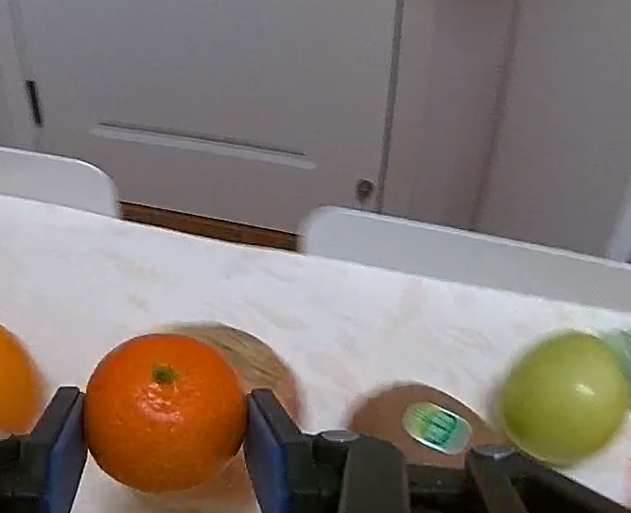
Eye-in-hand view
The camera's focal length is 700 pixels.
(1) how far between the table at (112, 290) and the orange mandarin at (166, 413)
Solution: 23.5 centimeters
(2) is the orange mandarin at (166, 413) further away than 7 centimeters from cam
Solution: Yes
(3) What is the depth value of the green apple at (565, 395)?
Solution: 26.5 centimeters
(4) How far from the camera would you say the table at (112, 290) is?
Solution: 34.6 centimeters
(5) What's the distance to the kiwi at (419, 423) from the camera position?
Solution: 25.7 centimeters
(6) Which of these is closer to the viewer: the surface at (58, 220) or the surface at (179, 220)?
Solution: The surface at (58, 220)
